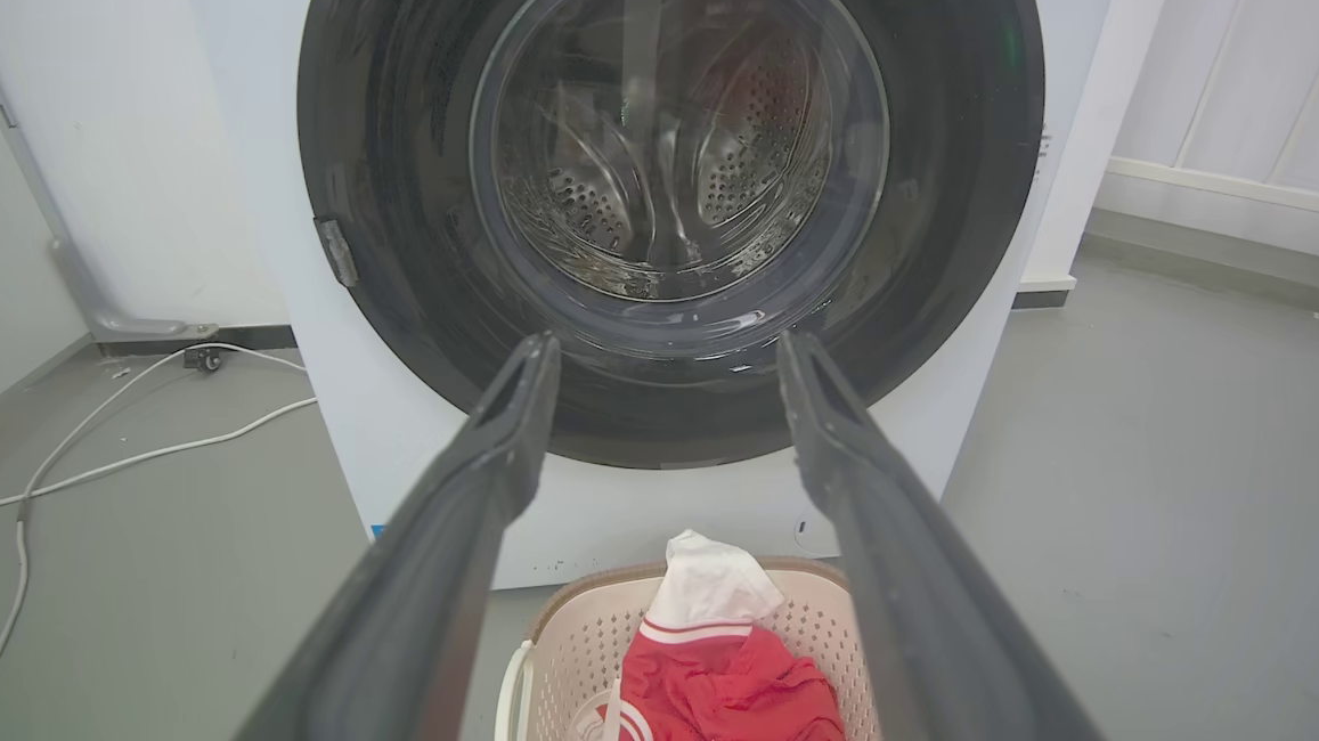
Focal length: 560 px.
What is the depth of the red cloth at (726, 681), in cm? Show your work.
True span ≈ 17.8 cm
Edge pixels: (623, 681), (827, 681)
Span in the image = 827 - 623 = 204 px
Distance from the camera = focal length · true span / span in the image = 560 · 17.8 / 204 = 48.9 cm
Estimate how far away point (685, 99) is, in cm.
43.4
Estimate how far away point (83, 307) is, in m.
0.981
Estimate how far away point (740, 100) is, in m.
0.439
